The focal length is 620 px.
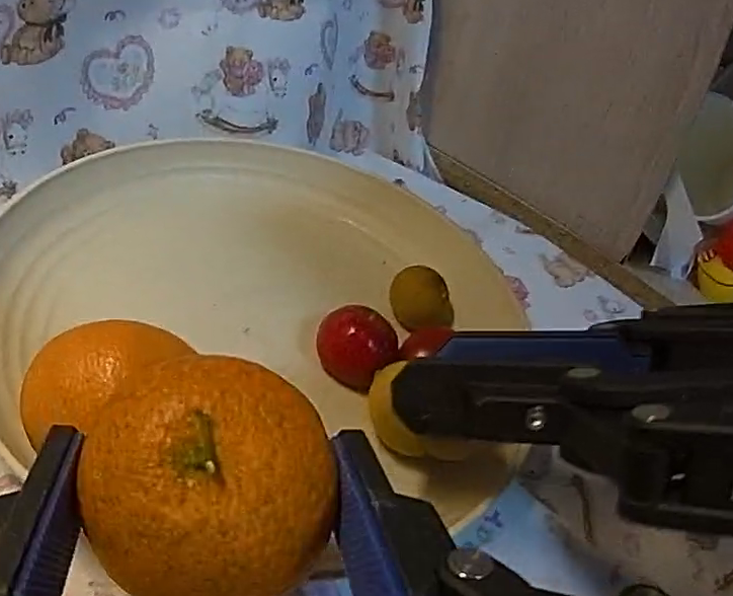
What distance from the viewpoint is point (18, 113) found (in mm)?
210

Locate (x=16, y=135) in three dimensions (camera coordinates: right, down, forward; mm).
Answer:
(-137, -67, 214)

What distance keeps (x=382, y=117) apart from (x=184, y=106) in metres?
0.16

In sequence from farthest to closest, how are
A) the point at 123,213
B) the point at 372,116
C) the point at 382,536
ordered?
the point at 372,116, the point at 123,213, the point at 382,536

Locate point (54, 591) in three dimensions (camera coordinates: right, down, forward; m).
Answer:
(-0.046, 0.047, 0.080)

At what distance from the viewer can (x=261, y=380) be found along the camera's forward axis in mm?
110

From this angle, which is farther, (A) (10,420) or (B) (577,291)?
(B) (577,291)

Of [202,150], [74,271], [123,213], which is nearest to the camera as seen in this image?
[74,271]

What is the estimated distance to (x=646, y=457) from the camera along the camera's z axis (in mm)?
91

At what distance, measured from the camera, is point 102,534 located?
0.304ft

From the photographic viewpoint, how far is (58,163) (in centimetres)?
23.6

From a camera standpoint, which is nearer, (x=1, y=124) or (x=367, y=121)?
(x=1, y=124)

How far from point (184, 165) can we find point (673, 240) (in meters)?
0.28

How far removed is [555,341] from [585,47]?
0.22 metres

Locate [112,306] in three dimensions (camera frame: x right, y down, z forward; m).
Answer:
(-0.087, 0.003, 0.203)

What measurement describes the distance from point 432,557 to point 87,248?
0.595 feet

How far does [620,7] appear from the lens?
0.29 meters

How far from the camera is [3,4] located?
177 mm

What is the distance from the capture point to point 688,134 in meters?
0.32

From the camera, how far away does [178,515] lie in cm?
9.1

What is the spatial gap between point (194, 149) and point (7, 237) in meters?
0.10

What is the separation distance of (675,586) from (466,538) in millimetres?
93

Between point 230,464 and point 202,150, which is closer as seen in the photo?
point 230,464
